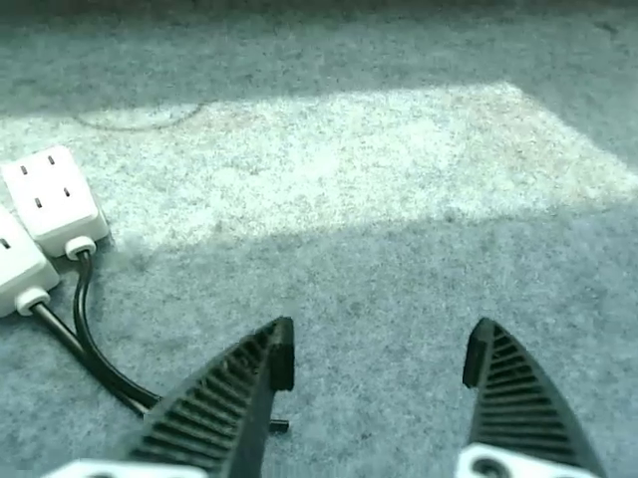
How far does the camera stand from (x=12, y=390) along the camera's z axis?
16.4cm

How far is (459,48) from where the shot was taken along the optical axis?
1.059 feet

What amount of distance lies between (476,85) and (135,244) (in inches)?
9.22

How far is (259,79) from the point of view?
27.6cm

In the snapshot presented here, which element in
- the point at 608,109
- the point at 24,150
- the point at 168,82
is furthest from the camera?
the point at 608,109

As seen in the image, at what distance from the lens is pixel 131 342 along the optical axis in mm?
179

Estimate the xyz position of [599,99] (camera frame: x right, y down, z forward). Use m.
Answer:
(0.185, -0.096, 0.309)

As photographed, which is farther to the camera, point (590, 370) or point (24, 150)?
point (24, 150)

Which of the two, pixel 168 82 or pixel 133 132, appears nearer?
pixel 133 132

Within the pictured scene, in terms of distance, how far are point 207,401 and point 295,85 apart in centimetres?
22.6

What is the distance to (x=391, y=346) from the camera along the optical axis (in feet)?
0.63

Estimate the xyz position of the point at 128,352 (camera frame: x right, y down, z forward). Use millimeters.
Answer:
(-79, 44, 176)

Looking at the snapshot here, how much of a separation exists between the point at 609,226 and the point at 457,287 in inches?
4.02

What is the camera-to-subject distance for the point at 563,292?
0.716 ft

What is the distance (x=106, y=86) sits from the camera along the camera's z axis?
0.26 metres

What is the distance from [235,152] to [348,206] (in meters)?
0.07

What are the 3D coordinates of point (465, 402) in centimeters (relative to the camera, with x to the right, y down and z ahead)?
(5.5, 6.6, 18.3)

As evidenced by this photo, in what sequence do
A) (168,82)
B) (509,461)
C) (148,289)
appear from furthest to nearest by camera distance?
(168,82) > (148,289) > (509,461)

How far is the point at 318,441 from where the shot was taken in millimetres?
168

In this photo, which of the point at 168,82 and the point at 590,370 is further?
the point at 168,82

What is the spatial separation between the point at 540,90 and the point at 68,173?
288 millimetres

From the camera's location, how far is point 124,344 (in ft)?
0.58
